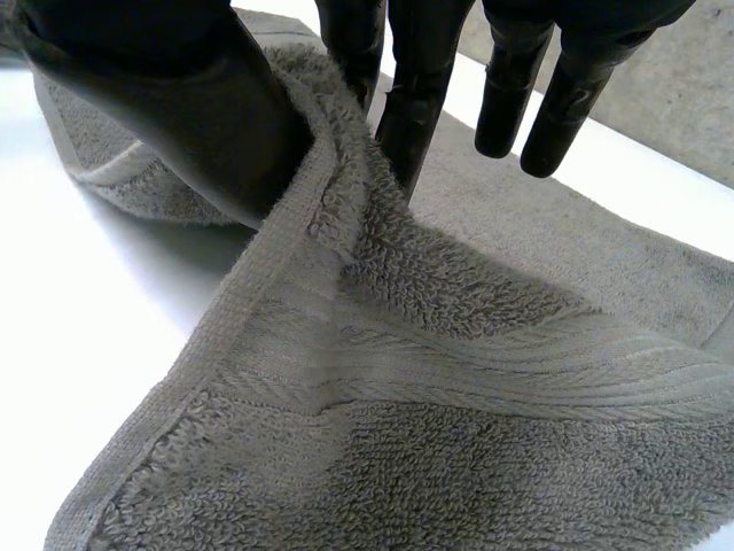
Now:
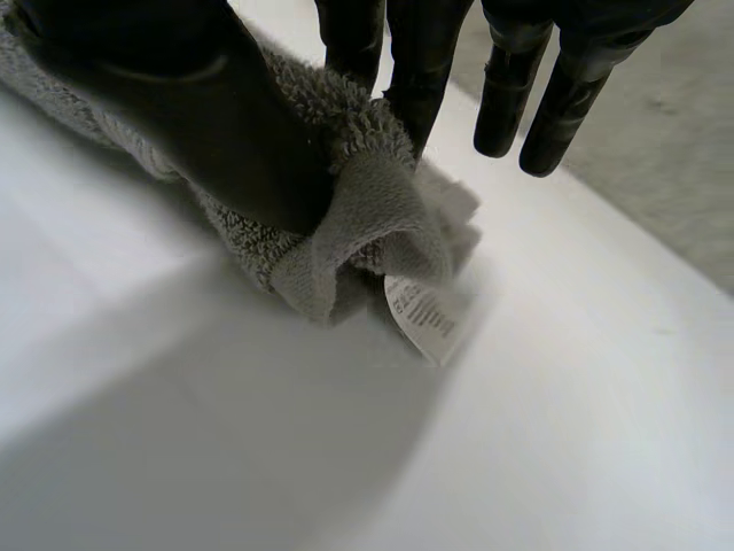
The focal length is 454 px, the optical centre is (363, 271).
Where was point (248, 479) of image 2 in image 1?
out of view
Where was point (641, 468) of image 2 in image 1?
out of view
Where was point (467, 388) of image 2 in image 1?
out of view
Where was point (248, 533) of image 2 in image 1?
out of view
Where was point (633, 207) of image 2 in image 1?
out of view
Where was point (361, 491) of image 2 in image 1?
out of view
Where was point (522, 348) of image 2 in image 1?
out of view
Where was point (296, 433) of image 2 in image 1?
out of view
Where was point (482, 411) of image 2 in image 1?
out of view
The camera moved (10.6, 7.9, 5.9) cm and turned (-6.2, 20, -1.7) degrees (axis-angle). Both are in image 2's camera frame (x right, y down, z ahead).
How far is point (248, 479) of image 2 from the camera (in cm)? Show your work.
In image 1: out of view, so can't triangulate
Depth by eye ≈ 23.2 cm
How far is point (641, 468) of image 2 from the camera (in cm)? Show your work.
In image 1: out of view, so can't triangulate
Depth by eye ≈ 34.4 cm
